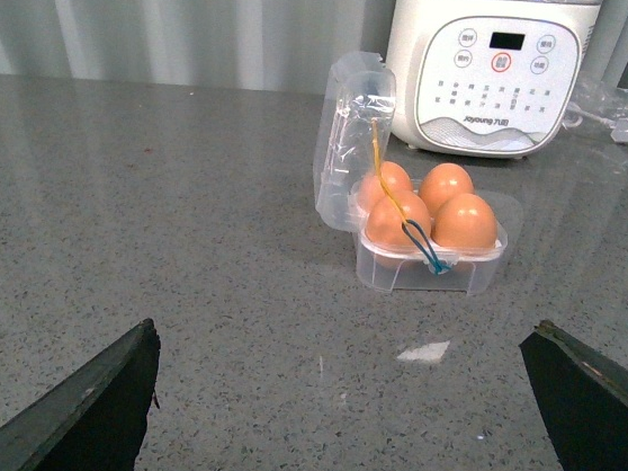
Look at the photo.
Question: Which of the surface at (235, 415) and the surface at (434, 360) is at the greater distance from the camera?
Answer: the surface at (434, 360)

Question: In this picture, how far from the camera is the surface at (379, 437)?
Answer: 21.2 centimeters

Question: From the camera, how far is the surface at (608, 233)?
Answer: 40.2 centimeters

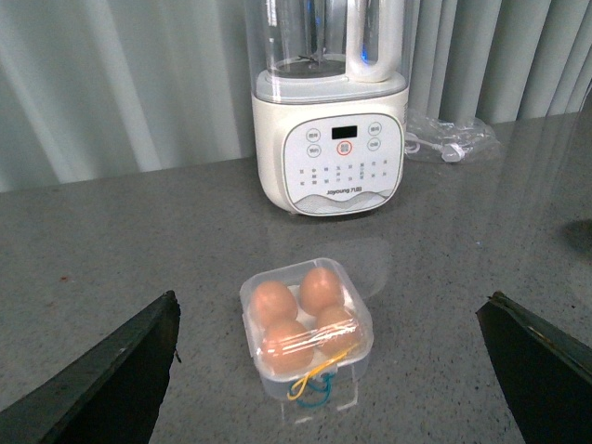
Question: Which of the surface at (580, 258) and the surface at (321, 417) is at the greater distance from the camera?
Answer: the surface at (580, 258)

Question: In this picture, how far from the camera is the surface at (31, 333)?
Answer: 38.0 centimeters

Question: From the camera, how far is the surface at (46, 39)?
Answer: 56.4 centimeters

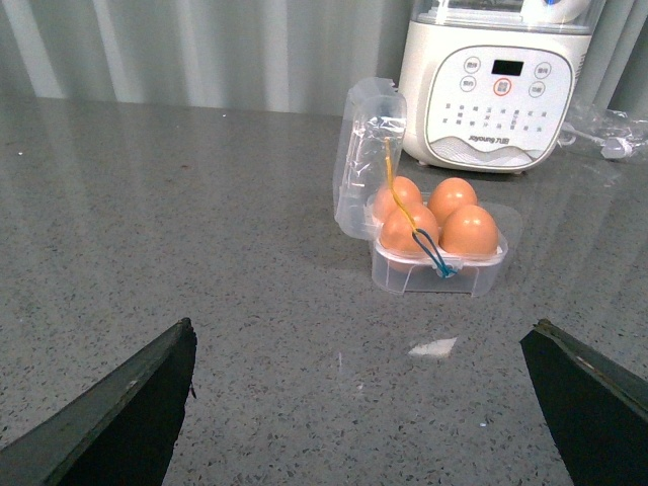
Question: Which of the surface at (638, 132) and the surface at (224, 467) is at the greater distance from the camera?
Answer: the surface at (638, 132)

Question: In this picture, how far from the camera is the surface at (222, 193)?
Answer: 43.7 centimeters

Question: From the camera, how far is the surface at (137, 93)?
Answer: 74.1 centimeters

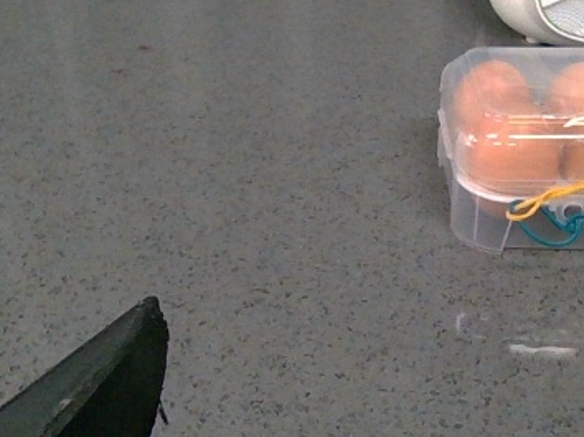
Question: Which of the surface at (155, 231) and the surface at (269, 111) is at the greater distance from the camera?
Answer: the surface at (269, 111)

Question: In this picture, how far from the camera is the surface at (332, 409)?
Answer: 23.0 centimeters

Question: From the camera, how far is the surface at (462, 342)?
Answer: 25.3 centimeters

